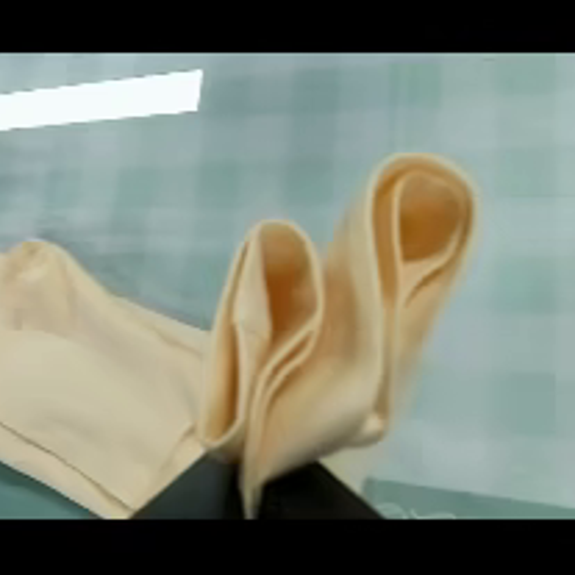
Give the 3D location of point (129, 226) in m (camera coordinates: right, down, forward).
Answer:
(-0.137, -0.053, 0.547)

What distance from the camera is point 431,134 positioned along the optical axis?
0.488 meters

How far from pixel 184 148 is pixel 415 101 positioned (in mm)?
194

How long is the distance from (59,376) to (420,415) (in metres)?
0.267

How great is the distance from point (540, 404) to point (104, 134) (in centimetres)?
42.9

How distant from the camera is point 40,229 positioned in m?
0.572

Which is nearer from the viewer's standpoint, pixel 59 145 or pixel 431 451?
pixel 431 451

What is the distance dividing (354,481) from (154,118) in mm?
358

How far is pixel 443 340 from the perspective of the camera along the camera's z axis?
442 millimetres

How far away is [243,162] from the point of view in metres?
0.531

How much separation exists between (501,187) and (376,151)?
0.096 m

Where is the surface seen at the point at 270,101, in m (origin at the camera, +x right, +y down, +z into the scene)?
(-0.014, -0.155, 0.540)

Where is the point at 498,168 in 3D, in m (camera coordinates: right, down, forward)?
(0.149, -0.084, 0.466)

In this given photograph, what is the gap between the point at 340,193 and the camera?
49.7cm

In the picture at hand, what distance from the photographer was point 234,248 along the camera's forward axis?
0.510 metres

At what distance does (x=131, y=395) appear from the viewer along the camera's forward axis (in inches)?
17.94

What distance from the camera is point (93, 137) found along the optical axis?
587 mm

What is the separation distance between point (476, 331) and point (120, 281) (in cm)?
28.6

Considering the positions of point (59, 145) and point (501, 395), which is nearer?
point (501, 395)

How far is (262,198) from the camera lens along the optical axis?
517 millimetres
